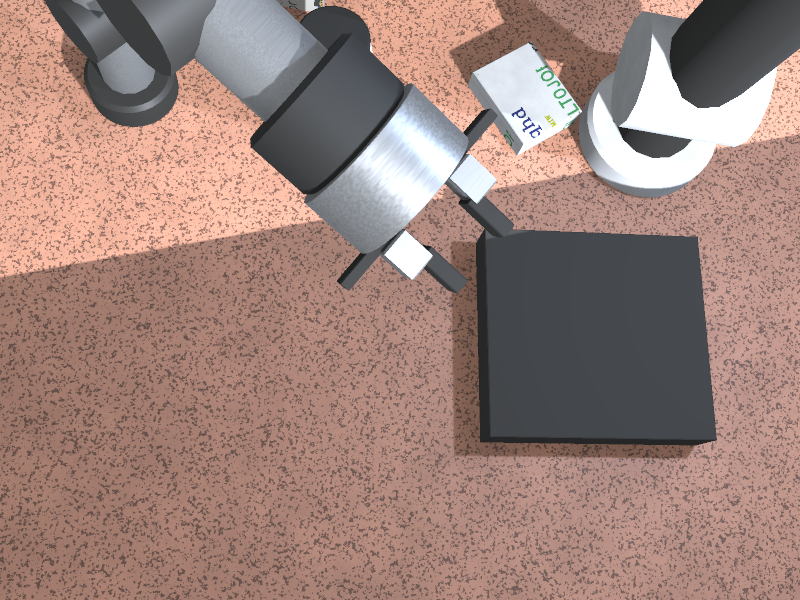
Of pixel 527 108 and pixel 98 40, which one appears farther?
pixel 527 108

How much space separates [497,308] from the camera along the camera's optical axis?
0.747 m

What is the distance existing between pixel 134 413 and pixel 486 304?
12.23 inches

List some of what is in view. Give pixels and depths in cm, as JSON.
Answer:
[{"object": "box", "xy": [524, 97], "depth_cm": 82.3}]

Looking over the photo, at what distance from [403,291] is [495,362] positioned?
111 mm

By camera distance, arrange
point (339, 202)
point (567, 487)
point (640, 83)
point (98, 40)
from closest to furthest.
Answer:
point (339, 202) < point (98, 40) < point (640, 83) < point (567, 487)

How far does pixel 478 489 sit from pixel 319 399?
0.513ft

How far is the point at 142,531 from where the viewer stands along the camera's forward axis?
2.326 feet

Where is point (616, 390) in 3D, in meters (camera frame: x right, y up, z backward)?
(0.183, -0.077, -0.739)

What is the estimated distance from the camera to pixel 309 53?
0.407m

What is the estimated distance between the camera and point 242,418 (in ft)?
2.433

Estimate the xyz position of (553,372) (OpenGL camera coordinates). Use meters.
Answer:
(0.129, -0.061, -0.738)

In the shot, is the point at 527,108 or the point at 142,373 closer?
the point at 142,373

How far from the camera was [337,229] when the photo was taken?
43.3 centimetres

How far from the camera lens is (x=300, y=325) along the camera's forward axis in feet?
2.522

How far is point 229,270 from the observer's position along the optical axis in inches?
30.51

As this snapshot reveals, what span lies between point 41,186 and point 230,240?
174 millimetres

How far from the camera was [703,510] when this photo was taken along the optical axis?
76.4cm
